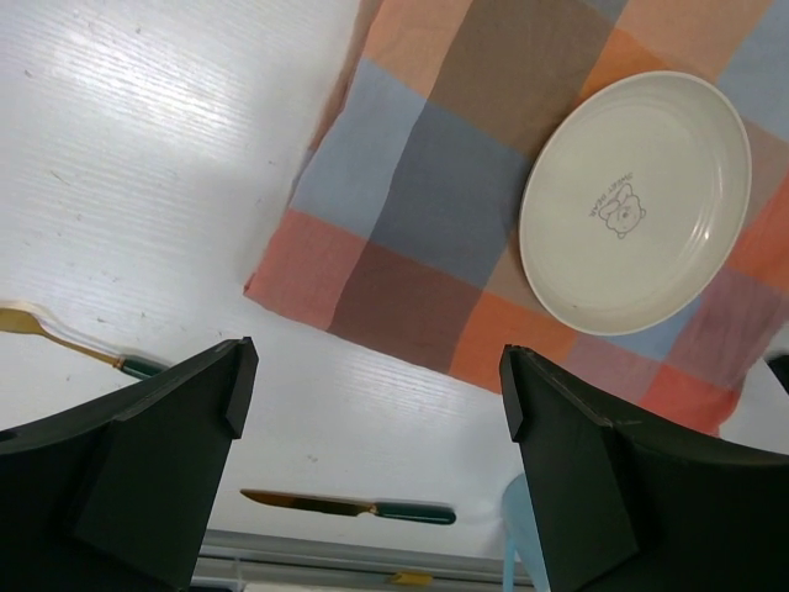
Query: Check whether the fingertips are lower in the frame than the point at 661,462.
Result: No.
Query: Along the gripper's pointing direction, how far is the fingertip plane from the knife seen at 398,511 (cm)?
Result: Around 4.8 centimeters.
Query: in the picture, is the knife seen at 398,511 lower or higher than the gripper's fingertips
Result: Lower.
